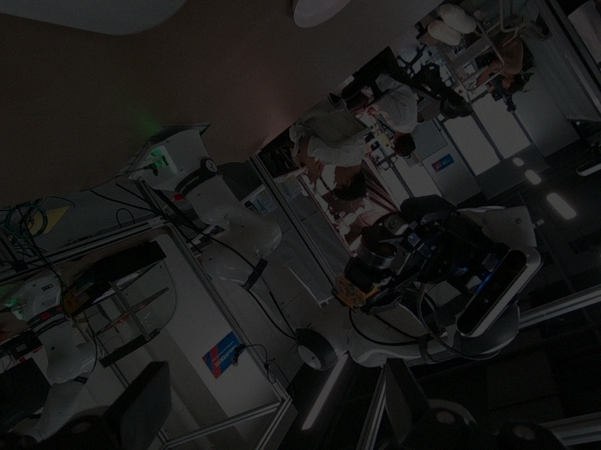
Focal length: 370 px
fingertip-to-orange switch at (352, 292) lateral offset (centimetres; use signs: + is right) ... 8
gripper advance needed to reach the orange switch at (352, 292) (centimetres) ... 35
